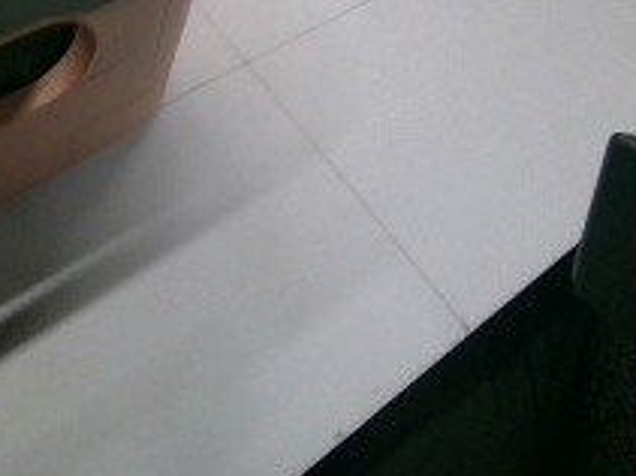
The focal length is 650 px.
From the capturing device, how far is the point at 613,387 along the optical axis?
23.8 centimetres

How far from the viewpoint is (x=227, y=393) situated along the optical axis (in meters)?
0.164

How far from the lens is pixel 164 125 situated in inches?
7.40

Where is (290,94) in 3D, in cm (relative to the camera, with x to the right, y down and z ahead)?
(-0.9, -4.5, 20.5)

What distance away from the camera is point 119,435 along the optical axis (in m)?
0.152

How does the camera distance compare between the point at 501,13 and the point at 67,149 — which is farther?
the point at 501,13

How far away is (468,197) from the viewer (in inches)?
8.29

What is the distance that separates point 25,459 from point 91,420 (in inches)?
0.68

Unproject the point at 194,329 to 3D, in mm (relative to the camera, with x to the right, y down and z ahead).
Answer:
(-32, 24, 168)

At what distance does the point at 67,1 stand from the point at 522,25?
0.190 metres

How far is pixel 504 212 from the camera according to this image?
0.698 ft

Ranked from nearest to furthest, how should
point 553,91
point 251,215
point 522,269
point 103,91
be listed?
point 103,91
point 251,215
point 522,269
point 553,91

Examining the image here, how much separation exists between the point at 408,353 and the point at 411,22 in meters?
0.118

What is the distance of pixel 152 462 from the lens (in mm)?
153

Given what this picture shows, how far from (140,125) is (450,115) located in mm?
102

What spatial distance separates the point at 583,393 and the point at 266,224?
0.133 m

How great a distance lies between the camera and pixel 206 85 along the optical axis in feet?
0.649

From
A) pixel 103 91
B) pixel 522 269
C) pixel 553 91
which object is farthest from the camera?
pixel 553 91

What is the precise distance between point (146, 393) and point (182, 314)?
2.2cm

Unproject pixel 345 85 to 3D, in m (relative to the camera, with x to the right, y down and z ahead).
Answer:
(0.008, -0.049, 0.213)

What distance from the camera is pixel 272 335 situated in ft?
0.570

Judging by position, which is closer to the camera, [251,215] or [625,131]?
[251,215]
